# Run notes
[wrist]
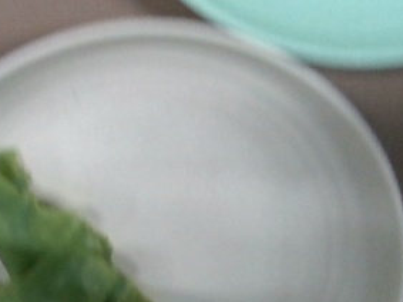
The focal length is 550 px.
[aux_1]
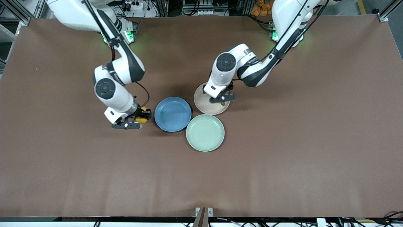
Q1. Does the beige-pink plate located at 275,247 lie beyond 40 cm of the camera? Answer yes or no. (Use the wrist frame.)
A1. No

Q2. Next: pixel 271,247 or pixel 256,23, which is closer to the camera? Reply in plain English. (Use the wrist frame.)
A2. I'd say pixel 256,23.

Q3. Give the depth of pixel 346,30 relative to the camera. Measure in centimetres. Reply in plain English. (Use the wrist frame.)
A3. It's roughly 19.7 cm from the lens.

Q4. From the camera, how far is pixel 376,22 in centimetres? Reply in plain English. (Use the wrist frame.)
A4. I'd say 19.9 cm.

